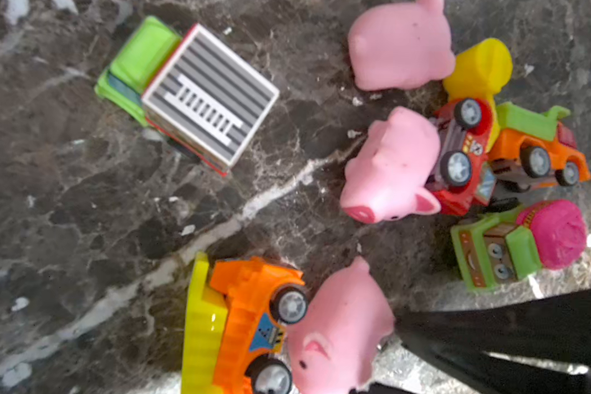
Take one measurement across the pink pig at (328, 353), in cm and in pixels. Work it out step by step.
True size ~ 4.4 cm
Endpoints: (298, 391), (380, 288)
Apparent size = sqrt((380 - 298)**2 + (391 - 288)**2) = 132 px
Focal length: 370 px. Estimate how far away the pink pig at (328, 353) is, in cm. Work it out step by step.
Depth = focal length * true size / apparent size = 370 * 4.4 / 132 = 12.3 cm
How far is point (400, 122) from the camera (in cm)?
13.9
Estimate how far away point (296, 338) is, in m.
0.132
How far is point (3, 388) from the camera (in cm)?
11.7
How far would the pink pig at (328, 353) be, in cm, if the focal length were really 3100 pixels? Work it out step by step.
Depth = focal length * true size / apparent size = 3100 * 4.4 / 132 = 103.3 cm
